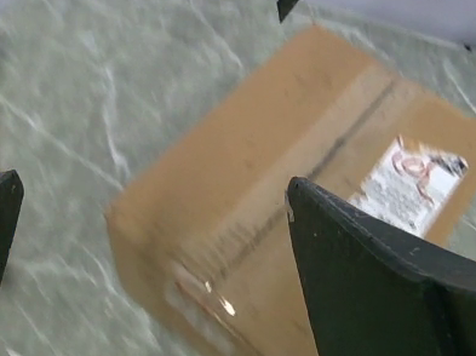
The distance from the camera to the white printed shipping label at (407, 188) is 0.339 m.
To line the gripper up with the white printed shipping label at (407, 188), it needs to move 0.175 m right.
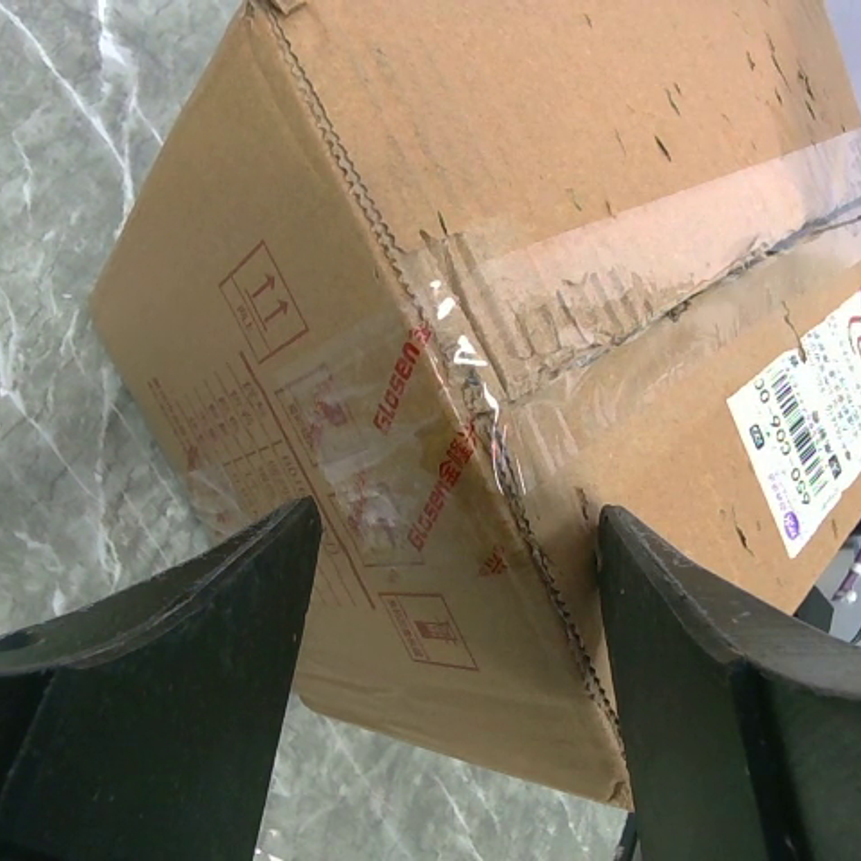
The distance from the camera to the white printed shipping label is 0.216 m.
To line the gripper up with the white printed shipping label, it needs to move 0.109 m right.
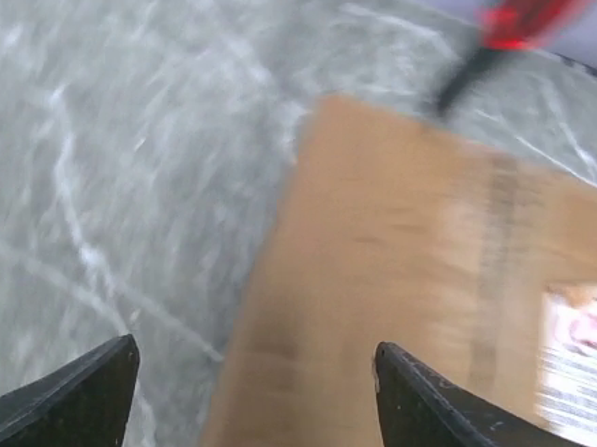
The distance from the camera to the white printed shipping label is 0.220 m.
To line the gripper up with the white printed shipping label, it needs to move 0.139 m right.
